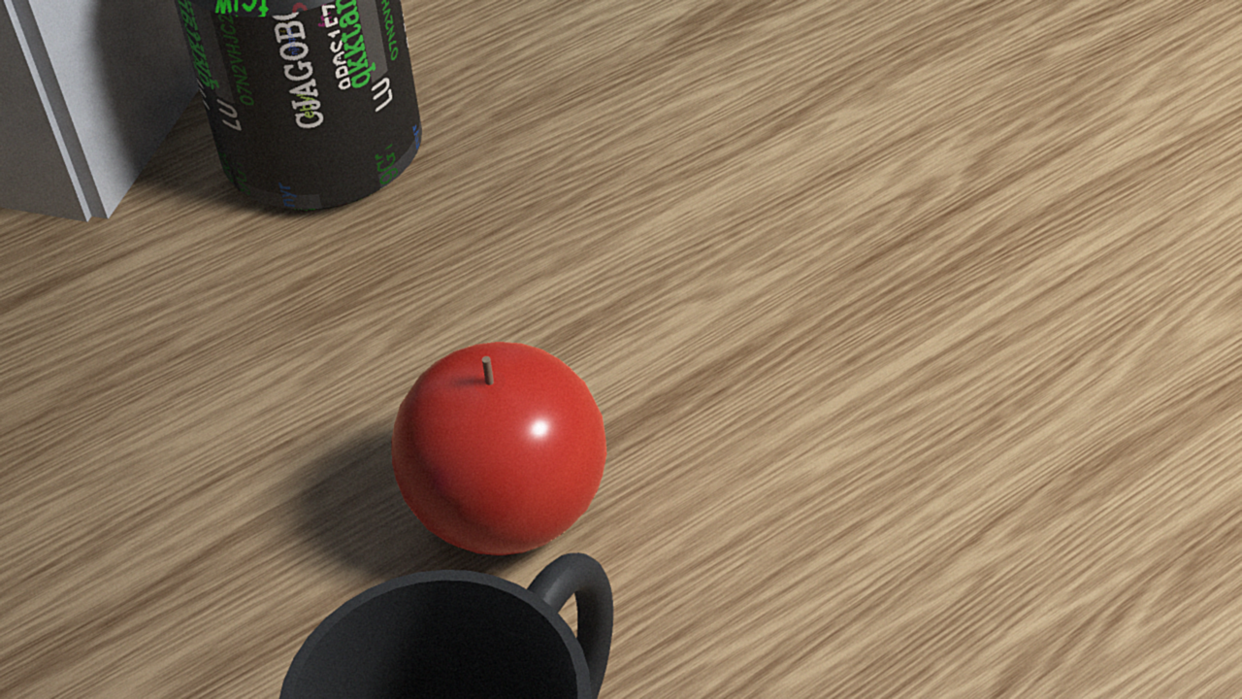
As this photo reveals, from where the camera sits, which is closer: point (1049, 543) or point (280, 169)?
point (1049, 543)

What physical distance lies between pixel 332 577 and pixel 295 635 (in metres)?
0.023

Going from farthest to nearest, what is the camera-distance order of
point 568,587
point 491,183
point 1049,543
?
point 491,183 > point 1049,543 > point 568,587

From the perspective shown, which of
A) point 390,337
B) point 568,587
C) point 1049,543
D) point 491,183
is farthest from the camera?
point 491,183

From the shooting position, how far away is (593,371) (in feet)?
1.934

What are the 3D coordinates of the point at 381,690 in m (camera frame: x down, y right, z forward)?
(0.086, -0.061, 0.422)

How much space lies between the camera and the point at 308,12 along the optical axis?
58.1 cm

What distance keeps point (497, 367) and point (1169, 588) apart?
21.9 centimetres

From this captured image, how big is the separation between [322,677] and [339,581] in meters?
0.138

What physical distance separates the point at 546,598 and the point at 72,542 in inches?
8.34

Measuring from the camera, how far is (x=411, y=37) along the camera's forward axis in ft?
2.385

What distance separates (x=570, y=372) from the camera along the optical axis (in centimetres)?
52.0

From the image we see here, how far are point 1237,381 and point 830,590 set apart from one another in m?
0.168

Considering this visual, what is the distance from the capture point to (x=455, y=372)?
51.0 centimetres

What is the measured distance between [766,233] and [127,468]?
24.8cm

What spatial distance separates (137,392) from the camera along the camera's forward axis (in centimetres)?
59.2

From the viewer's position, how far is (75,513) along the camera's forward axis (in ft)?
1.824

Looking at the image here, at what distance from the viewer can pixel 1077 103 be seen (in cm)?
67.8

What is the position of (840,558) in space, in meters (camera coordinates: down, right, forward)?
(0.067, 0.070, 0.531)

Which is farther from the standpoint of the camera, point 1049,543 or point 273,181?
point 273,181

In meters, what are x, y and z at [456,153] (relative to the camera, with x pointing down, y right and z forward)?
(-0.079, -0.066, 0.673)

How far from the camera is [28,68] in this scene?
0.599 meters

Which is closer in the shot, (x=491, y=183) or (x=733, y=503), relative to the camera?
(x=733, y=503)
